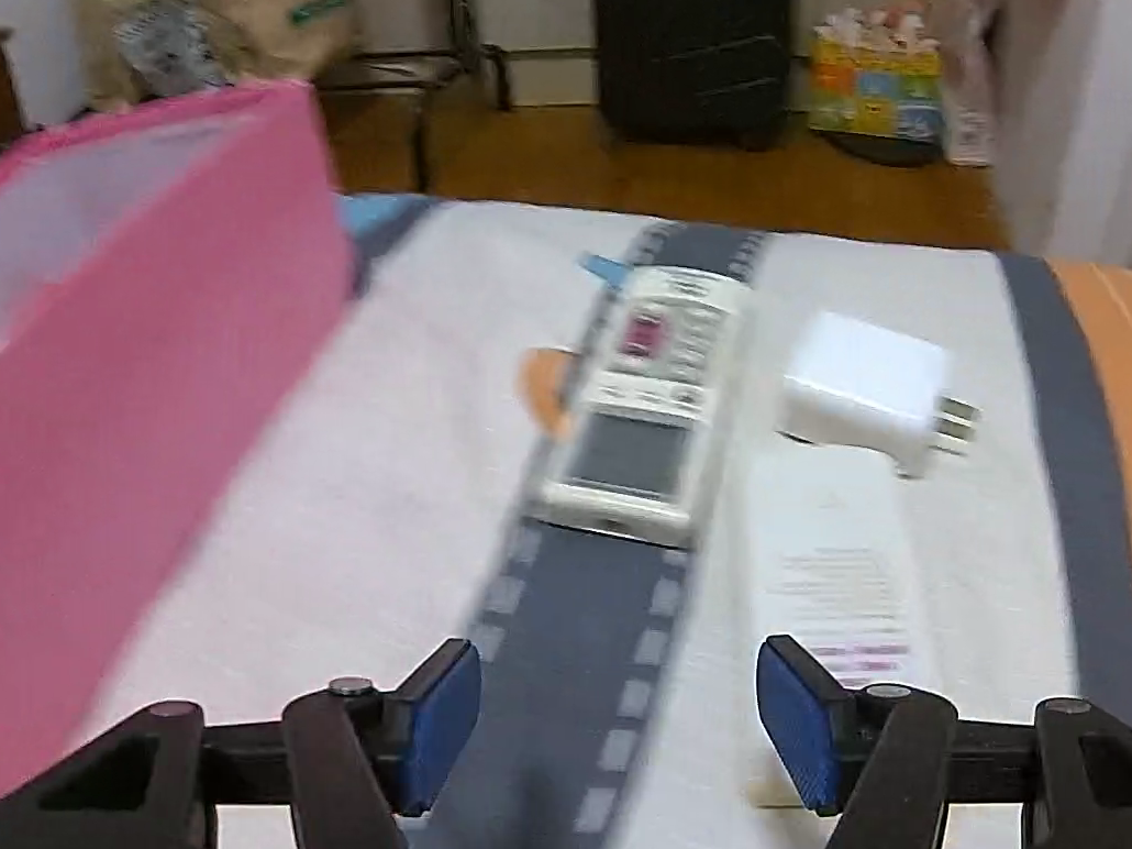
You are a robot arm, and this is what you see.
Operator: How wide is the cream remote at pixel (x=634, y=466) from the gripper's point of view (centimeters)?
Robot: The cream remote at pixel (x=634, y=466): about 5.5 centimetres.
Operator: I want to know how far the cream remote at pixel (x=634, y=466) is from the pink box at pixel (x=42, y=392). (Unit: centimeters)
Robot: About 18.9 centimetres apart.
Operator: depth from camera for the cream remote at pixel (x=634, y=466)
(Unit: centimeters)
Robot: The depth is 27.1 centimetres.
